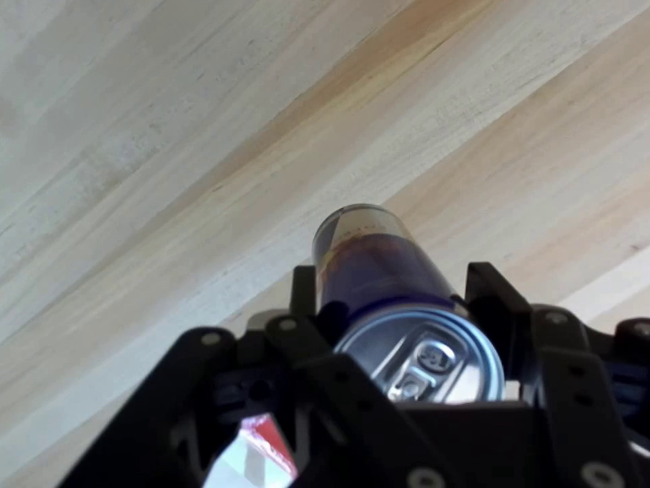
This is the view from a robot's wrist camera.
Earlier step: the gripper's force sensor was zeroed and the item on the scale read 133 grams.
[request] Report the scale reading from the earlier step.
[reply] 133 grams
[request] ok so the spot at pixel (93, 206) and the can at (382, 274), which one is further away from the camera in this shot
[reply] the spot at pixel (93, 206)
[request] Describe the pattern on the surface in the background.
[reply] Diagonal wood planks with visible grain
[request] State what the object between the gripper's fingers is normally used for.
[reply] It is used to hold a drink.
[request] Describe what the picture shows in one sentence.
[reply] A black robotic gripper holds a drink can with a silver top and a dark blue and silver body above a light wooden surface.
